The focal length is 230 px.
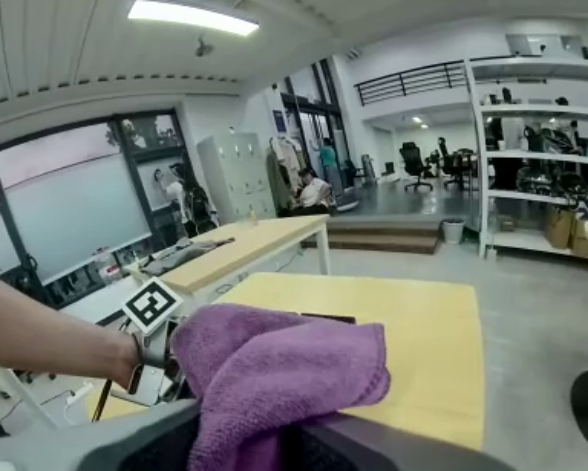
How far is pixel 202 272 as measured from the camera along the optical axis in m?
0.811

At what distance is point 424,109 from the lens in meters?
6.706

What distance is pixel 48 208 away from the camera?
182.2 centimetres

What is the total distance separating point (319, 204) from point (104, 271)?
325.9cm

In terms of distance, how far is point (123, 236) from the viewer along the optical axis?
2552 millimetres

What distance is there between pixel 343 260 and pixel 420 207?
1.741 meters

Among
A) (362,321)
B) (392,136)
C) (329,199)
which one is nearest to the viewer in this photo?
(362,321)

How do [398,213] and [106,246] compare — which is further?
[398,213]

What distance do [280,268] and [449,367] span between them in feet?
8.592

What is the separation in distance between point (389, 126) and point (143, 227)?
321.96 inches

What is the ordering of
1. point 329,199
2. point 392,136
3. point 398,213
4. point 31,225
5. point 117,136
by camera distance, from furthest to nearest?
point 392,136 → point 329,199 → point 398,213 → point 117,136 → point 31,225

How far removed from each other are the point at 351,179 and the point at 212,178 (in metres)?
4.904

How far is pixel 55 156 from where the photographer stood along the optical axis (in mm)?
1917

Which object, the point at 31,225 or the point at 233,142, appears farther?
the point at 233,142

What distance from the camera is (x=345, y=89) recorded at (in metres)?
6.963

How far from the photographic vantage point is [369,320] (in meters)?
0.412

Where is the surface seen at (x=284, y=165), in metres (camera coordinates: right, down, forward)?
(-0.159, -1.282, 4.356)

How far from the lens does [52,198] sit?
1.877 metres

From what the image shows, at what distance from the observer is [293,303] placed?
20.28 inches

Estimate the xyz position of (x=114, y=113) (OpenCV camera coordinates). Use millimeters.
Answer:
(-2256, -1792, 2473)

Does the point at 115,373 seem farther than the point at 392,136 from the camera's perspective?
No

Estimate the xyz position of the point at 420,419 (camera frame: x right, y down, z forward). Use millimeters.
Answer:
(158, 196, 205)

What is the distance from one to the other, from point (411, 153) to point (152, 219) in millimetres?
5434
